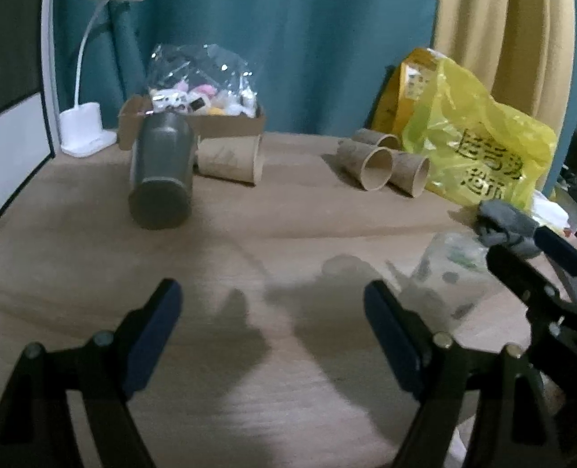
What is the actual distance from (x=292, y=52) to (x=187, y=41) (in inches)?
8.55

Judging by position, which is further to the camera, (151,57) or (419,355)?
(151,57)

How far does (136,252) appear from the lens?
25.1 cm

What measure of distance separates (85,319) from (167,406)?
0.10 m

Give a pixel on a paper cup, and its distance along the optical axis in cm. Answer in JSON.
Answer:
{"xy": [229, 157], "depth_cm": 34.7}

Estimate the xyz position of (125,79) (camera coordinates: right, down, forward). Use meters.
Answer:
(-0.309, -0.292, 0.397)

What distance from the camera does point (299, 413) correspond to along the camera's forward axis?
0.546 feet

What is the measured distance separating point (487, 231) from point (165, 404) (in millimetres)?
487

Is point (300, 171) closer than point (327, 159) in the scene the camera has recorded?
Yes

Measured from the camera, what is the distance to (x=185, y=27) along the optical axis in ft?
1.23

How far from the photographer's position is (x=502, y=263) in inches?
4.81

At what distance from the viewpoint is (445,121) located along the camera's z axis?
42.6 cm

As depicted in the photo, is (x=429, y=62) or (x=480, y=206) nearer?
(x=480, y=206)

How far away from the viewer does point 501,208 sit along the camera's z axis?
35.9 cm

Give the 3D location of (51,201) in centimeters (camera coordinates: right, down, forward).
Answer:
(-32.2, -3.7, 27.3)

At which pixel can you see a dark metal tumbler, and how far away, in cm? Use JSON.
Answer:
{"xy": [161, 177], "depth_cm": 24.3}

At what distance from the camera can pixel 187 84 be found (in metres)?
0.40

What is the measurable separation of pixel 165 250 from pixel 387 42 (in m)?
0.59

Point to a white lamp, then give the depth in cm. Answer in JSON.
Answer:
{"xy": [86, 123], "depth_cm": 37.1}

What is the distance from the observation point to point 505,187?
40.9 centimetres
